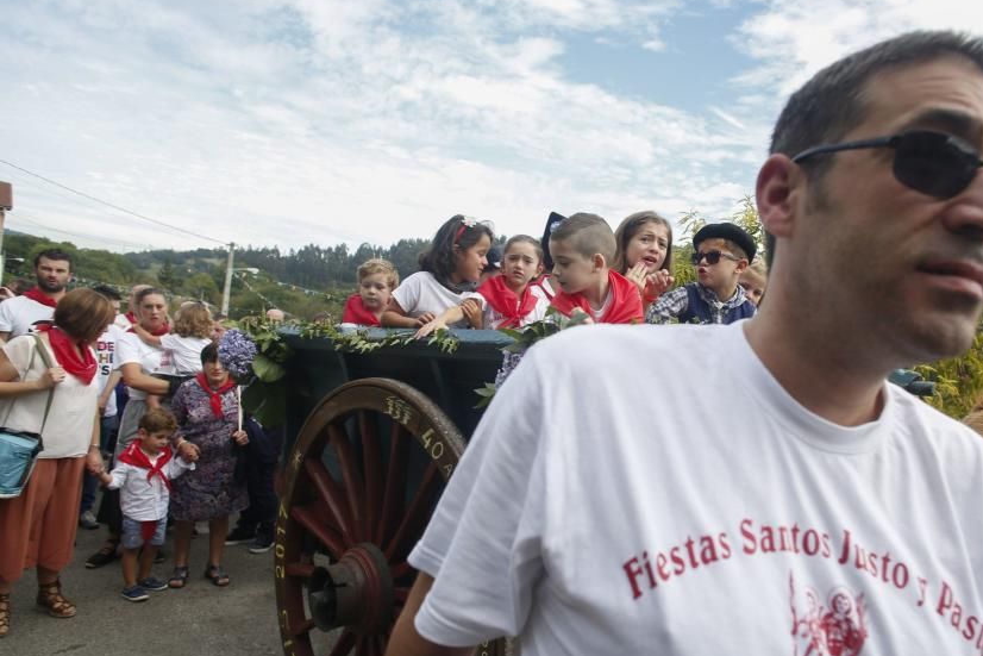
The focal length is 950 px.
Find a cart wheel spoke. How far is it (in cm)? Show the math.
Location: (371, 474)
Endpoints: (367, 410), (375, 539)
Apparent size = sqrt((375 - 367)^2 + (539 - 410)^2) = 129 px
Actual size: about 47.2 cm
Distance = focal length * actual size / apparent size = 950 * 47.2 / 129 = 347.6 cm
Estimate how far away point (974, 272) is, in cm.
186.6
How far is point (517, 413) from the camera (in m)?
1.900
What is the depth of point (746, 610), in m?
1.784
